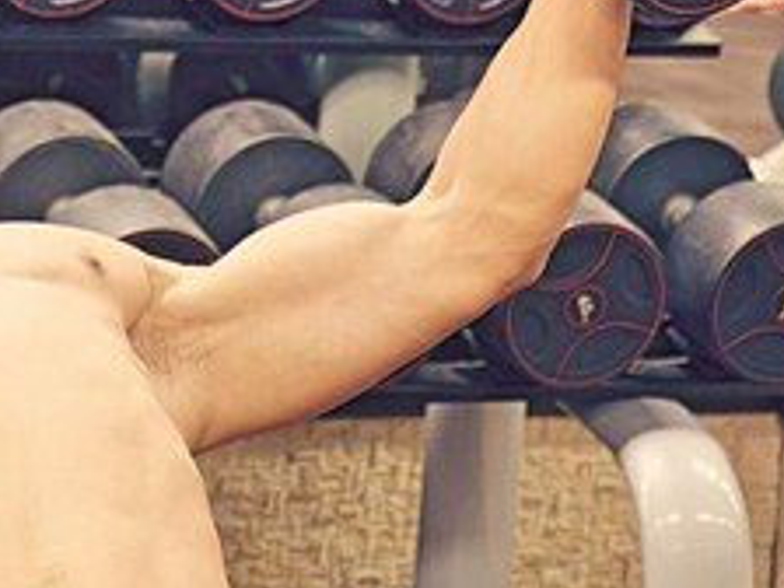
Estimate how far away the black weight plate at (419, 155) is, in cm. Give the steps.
Edges: (445, 99), (394, 201)
Physical span ≈ 14.0 cm
Span in pixels = sqrt((445 - 394)^2 + (201 - 99)^2) = 114 px
Focal length ≈ 3270 px
Distance from the camera = focal length * physical span / span in pixels = 3270 * 14.0 / 114 = 401.6 cm
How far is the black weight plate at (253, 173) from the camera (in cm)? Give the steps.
Edges: (171, 196), (310, 124)
Physical span ≈ 18.9 cm
Span in pixels = sqrt((310 - 171)^2 + (196 - 124)^2) = 157 px
Distance from the camera = focal length * physical span / span in pixels = 3270 * 18.9 / 157 = 393.6 cm
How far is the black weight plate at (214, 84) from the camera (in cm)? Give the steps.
Edges: (136, 98), (317, 91)
Physical span ≈ 25.2 cm
Span in pixels = sqrt((317 - 136)^2 + (98 - 91)^2) = 181 px
Distance from the camera = focal length * physical span / span in pixels = 3270 * 25.2 / 181 = 455.3 cm
